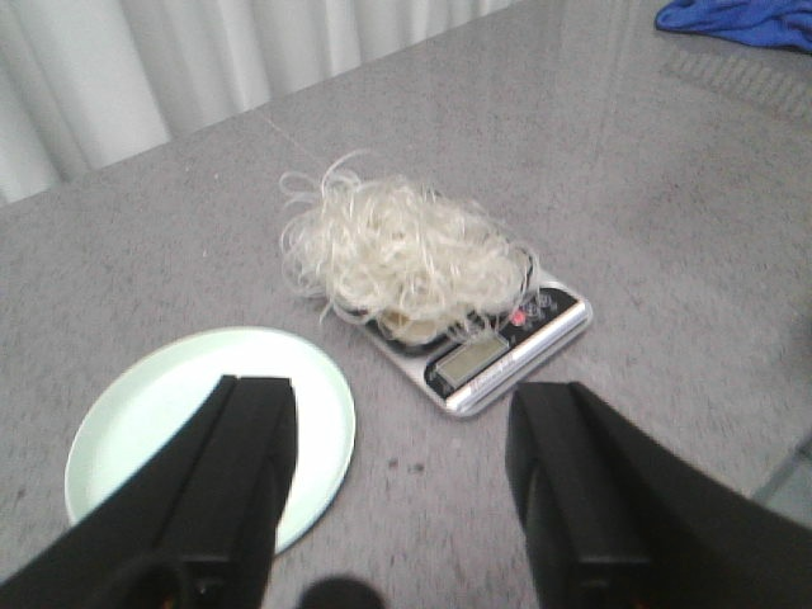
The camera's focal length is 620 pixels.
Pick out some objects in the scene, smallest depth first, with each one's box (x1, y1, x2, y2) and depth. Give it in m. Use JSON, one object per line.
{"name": "pile of white noodles", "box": [280, 157, 538, 345], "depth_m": 0.414}
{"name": "silver digital kitchen scale", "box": [364, 270, 593, 417], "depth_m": 0.430}
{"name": "white plate", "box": [65, 327, 355, 552], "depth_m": 0.441}

